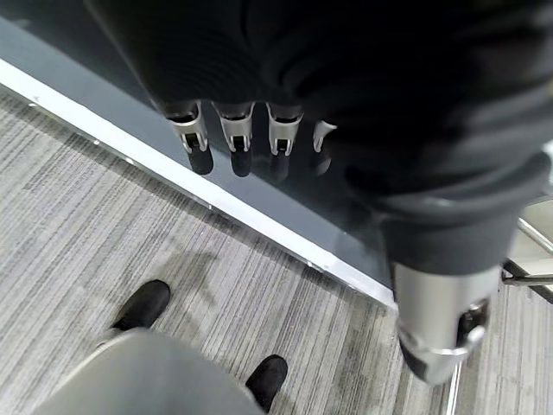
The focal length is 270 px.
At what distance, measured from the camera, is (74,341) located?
50.1 centimetres

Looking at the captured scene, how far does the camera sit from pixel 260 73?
0.238ft

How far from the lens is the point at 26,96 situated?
0.449 meters

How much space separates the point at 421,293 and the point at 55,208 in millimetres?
672

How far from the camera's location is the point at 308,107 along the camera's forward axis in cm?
7.1

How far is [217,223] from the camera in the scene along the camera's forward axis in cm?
65.4

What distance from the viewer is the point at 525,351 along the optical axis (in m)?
0.962

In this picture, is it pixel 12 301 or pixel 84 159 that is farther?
pixel 84 159

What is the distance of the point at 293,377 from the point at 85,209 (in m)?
0.584

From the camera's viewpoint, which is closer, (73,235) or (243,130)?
(243,130)

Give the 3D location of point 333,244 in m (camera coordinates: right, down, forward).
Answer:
(0.115, 0.048, 0.589)

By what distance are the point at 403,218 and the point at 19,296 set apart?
0.669 metres

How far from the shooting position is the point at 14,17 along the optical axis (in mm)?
463

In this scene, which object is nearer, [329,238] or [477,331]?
[477,331]

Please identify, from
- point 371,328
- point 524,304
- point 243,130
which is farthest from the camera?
point 524,304

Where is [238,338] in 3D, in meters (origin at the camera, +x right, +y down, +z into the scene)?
(-0.097, 0.261, 0.606)

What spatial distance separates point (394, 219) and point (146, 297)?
0.568m

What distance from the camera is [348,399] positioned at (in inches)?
26.25

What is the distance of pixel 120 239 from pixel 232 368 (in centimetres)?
36.6

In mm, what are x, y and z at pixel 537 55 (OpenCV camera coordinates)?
(44, -28, 45)

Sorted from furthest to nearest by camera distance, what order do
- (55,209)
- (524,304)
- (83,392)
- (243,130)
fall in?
(524,304)
(55,209)
(83,392)
(243,130)

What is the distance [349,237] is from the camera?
61.0 cm

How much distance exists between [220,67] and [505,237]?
9.3 cm
